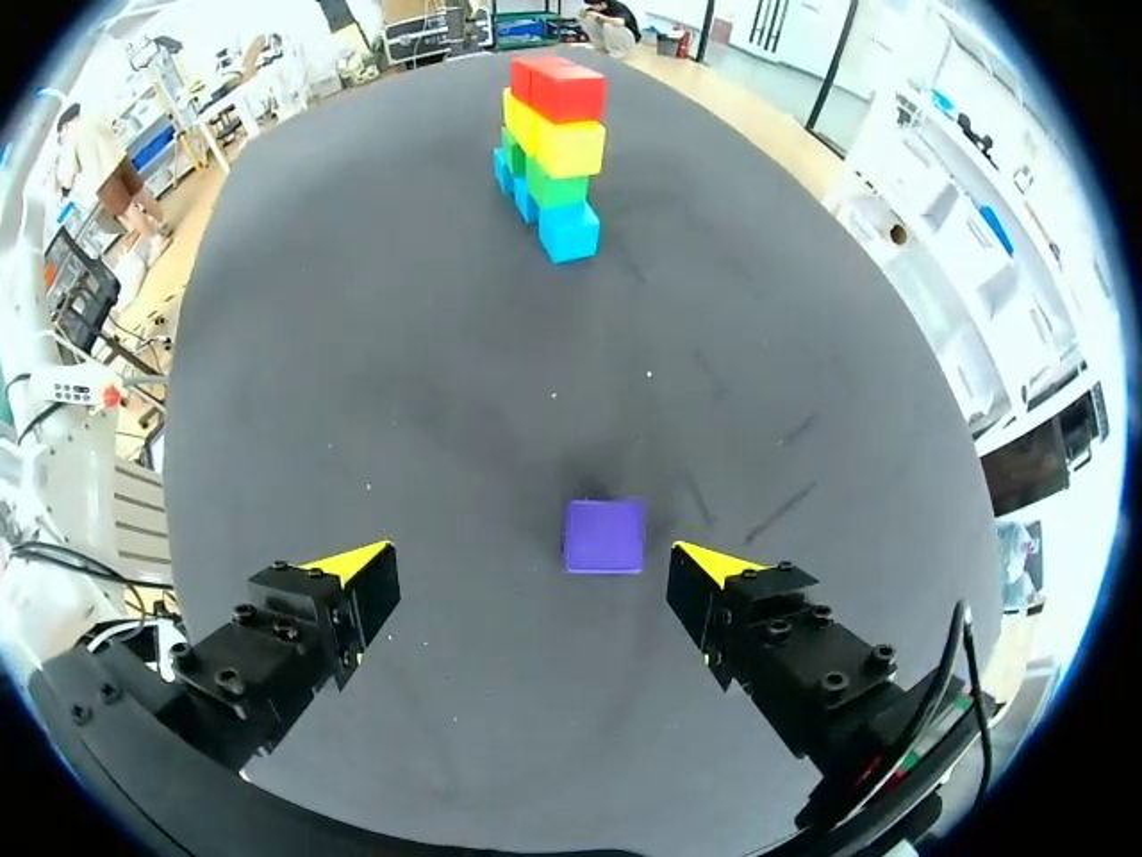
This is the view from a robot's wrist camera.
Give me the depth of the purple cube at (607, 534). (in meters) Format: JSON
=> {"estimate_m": 0.14}
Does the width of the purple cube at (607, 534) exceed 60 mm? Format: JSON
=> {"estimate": false}
